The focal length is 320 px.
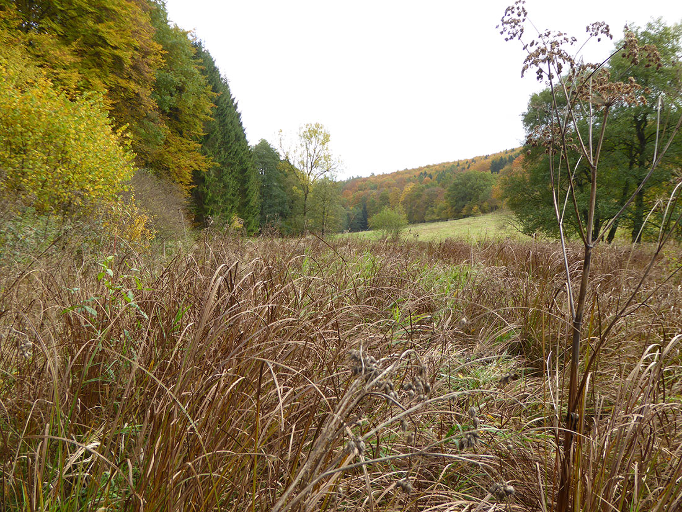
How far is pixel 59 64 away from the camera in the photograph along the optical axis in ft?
31.6

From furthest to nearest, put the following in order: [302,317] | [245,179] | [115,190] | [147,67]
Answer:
[245,179]
[147,67]
[115,190]
[302,317]

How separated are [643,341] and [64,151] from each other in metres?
9.26

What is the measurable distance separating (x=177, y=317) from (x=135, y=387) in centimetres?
46

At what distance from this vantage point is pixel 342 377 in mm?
1642

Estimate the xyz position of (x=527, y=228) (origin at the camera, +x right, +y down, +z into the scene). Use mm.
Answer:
(9851, -1438, 16875)

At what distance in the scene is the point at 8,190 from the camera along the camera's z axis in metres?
5.53

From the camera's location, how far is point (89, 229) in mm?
5684

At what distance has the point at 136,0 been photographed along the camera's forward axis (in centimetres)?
1265

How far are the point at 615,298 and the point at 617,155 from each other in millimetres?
16274

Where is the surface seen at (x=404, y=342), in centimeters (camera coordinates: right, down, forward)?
(40, 54, 200)

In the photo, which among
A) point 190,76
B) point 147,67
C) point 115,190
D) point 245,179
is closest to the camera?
point 115,190

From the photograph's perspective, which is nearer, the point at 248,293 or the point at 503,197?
the point at 248,293

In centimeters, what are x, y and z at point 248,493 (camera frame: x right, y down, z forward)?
(-31, 79, 107)

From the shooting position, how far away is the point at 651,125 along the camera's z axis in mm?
14945

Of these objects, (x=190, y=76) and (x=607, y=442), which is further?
(x=190, y=76)

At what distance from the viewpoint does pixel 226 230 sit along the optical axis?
15.8ft

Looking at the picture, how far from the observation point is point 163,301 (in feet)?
6.00

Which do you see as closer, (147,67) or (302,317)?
(302,317)

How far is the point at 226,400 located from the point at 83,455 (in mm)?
488

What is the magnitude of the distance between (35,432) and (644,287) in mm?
4911

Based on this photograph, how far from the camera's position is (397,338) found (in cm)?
231

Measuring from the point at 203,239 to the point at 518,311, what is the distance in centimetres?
399
